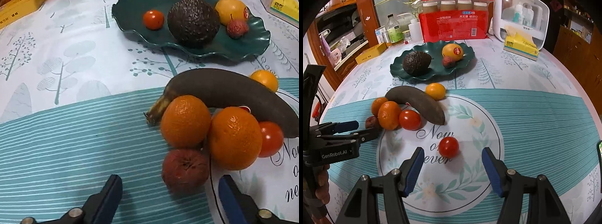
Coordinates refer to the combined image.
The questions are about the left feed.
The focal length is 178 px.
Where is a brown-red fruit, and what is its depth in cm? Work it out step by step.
Pixel: (185, 171)
Endpoints: (162, 171), (208, 171)
Size in the image = 208 − 162 = 46 px
True size ≈ 3.1 cm
Distance = focal length × true size / size in the image = 178 × 3.1 / 46 = 12.0 cm
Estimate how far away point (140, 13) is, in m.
0.23
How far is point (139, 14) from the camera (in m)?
0.22
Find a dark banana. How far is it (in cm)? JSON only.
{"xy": [226, 93], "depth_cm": 14.3}
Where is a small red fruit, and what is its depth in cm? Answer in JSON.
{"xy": [237, 28], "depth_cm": 20.0}
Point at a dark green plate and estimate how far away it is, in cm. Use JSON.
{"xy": [243, 49], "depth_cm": 20.3}
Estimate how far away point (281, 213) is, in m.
0.12
